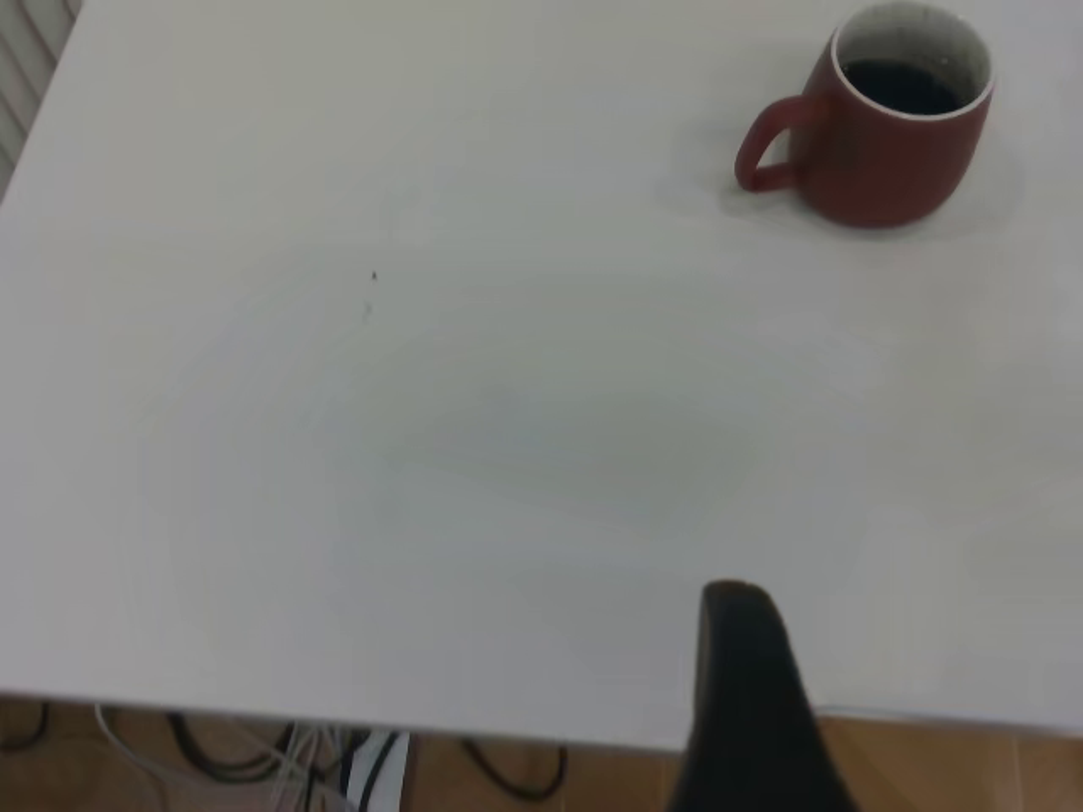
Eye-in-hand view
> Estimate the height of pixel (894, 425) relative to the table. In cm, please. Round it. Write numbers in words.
zero centimetres
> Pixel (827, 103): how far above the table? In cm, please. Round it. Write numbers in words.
eight centimetres
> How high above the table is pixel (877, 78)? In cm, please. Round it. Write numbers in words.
six centimetres
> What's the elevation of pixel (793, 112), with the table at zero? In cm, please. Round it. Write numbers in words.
eight centimetres
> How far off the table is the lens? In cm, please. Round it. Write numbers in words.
forty-eight centimetres
